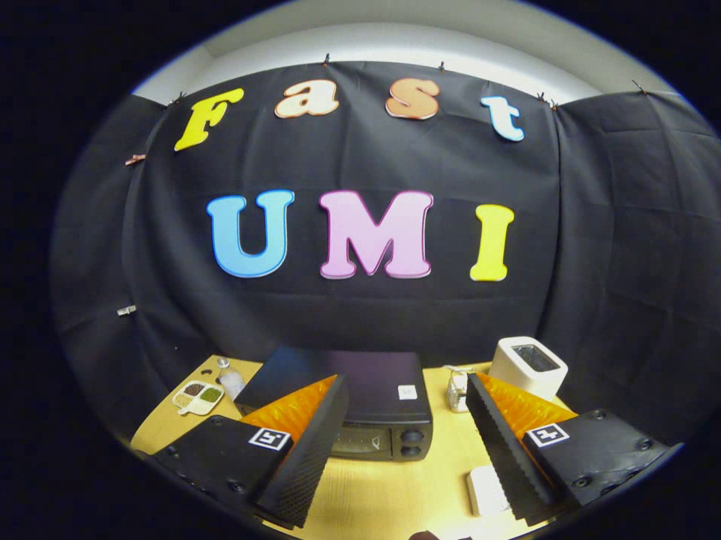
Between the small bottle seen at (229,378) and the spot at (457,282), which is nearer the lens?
the small bottle seen at (229,378)
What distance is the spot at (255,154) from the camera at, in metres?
0.751m
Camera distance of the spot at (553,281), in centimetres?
78.6cm
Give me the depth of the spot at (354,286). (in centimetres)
80.9cm
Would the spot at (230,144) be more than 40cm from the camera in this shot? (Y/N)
Y
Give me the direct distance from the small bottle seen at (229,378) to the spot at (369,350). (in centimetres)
51.2cm
